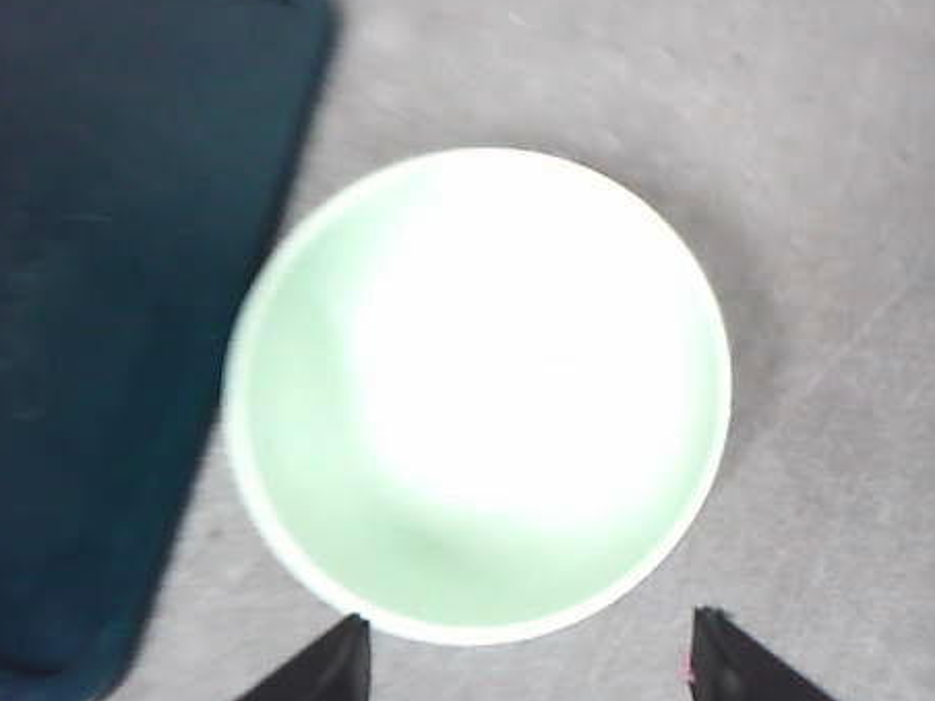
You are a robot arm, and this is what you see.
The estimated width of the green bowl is 13.9 centimeters.
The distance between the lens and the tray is 31.9 centimeters.
